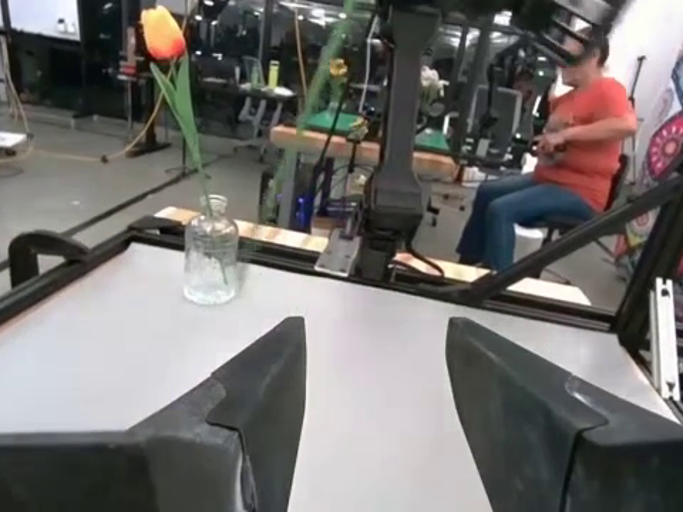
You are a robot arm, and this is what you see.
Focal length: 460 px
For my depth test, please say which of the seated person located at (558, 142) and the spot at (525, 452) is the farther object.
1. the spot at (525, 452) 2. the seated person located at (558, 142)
2

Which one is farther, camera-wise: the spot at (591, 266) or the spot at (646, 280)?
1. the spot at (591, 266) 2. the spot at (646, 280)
1

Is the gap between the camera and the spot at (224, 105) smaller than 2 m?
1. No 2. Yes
1

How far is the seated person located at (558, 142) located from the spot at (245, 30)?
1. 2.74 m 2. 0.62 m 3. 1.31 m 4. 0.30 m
1

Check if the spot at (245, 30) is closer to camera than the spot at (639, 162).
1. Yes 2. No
2

